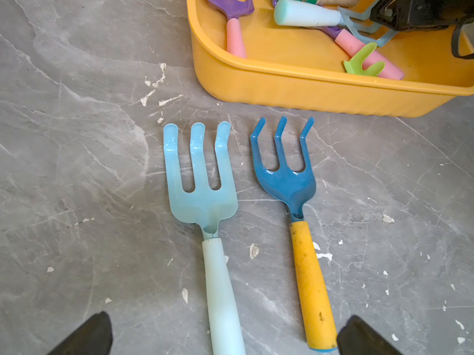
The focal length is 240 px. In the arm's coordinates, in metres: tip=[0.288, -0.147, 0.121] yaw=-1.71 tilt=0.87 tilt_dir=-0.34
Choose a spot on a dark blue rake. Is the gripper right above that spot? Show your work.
Dark blue rake: pixel (284, 177)
Spot straight below the gripper: (189, 311)
Gap right in the image ≈ 0.093 m
Gap up in the image ≈ 0.118 m
Image right, in the arm's axes = (cos(yaw), sin(yaw)) = (cos(-1.71), sin(-1.71)) = (-0.139, -0.990)
Image up, in the arm's axes = (-sin(yaw), cos(yaw)) = (0.990, -0.139)
Move = gap right × image right + gap up × image up = 0.093 × (-0.139, -0.990) + 0.118 × (0.990, -0.139) = (0.104, -0.108) m
Target = tip + move = (0.288, -0.147) + (0.104, -0.108) = (0.392, -0.255) m
Distance to move = √(0.104² + (-0.108)²) = 0.150 m
Lined up (within 0.02 m)? 0.150 ≥ 0.02, so no
